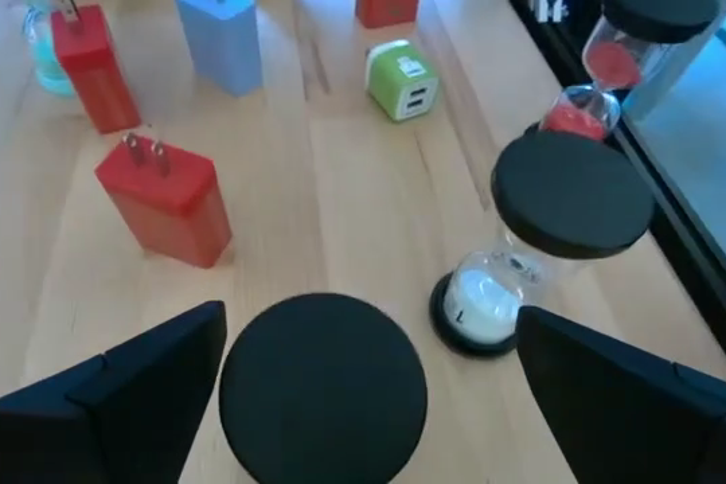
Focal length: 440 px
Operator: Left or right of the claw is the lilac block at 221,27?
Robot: Left
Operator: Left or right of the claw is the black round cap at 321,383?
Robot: Left
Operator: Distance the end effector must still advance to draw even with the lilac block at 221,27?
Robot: 18.9 cm
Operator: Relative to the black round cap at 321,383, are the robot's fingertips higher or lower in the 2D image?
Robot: Higher
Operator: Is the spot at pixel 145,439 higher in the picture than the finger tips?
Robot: No
